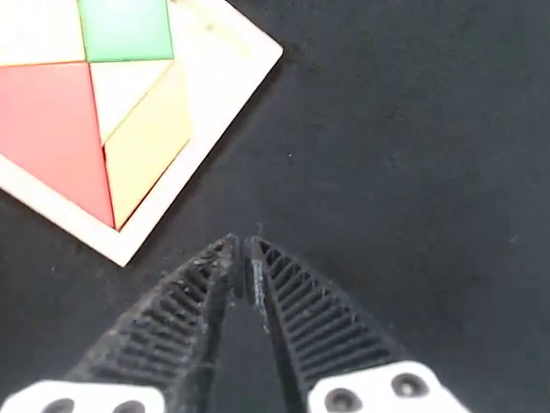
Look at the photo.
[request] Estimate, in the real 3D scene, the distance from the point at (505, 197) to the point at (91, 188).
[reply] The distance is about 21 centimetres.
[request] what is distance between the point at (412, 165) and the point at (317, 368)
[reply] Looks like 16 centimetres.
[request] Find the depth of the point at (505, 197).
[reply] Somewhere near 24 centimetres.
